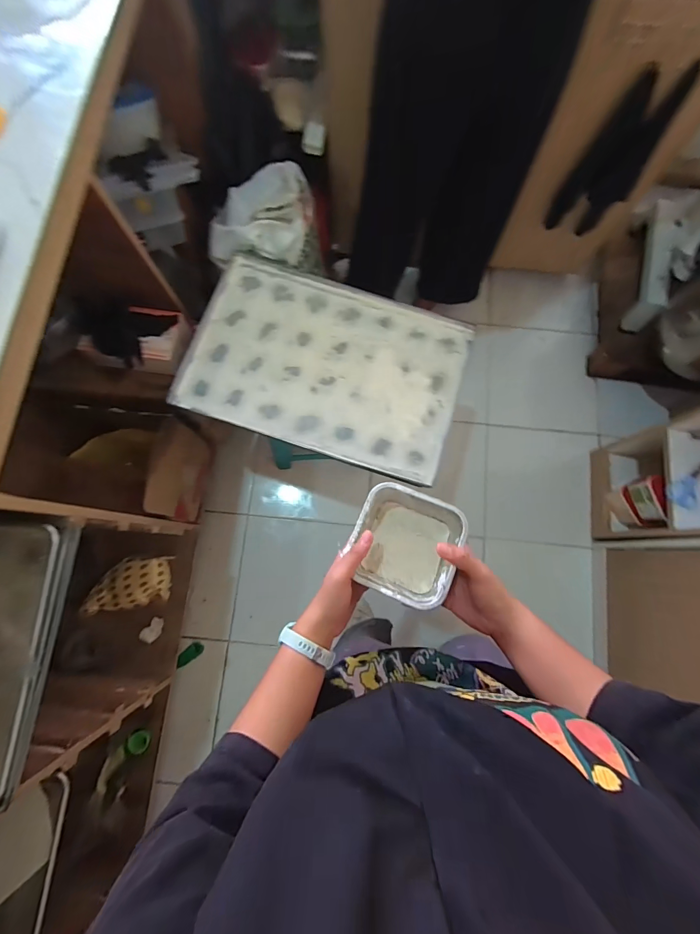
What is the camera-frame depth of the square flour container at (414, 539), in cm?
45.0
